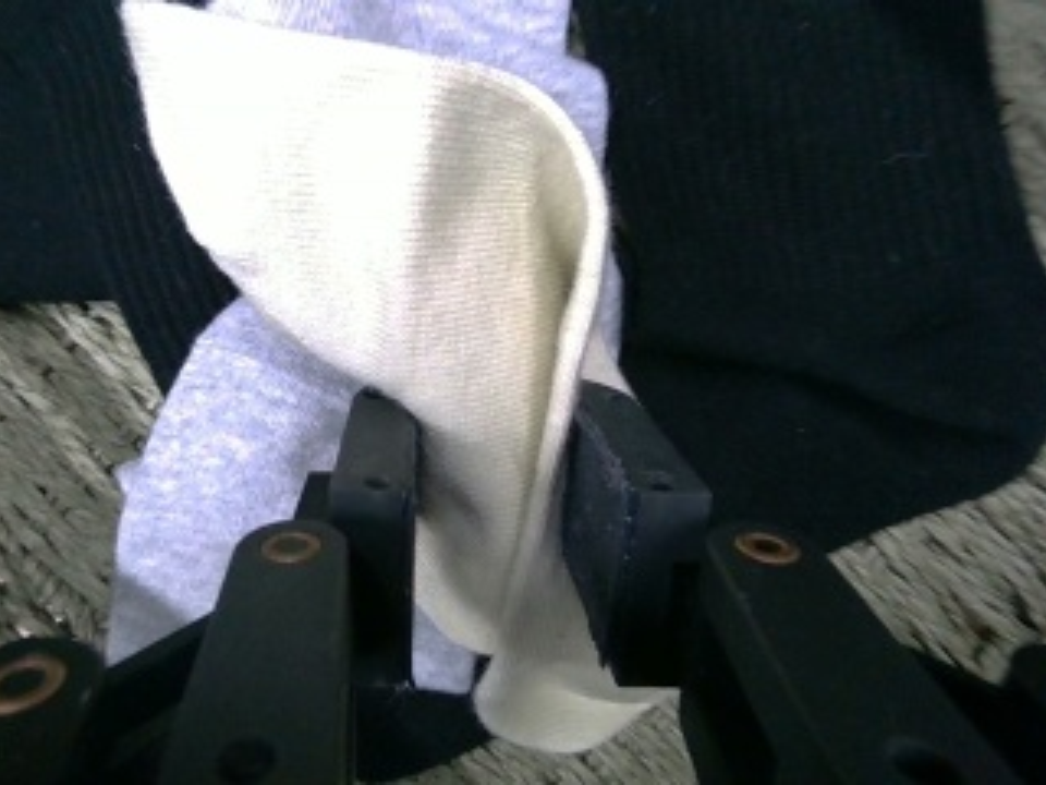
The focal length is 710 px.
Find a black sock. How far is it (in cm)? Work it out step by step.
Location: (844, 348)
Opposite edges: (625, 283), (1027, 232)
Apparent size = √((1027 − 625)² + (283 − 232)²) = 405 px
Actual size ≈ 7.6 cm
Distance from the camera = focal length × actual size / apparent size = 710 × 7.6 / 405 = 13.3 cm
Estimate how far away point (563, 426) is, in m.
0.09
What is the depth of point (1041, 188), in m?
0.14
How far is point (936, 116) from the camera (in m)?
0.13
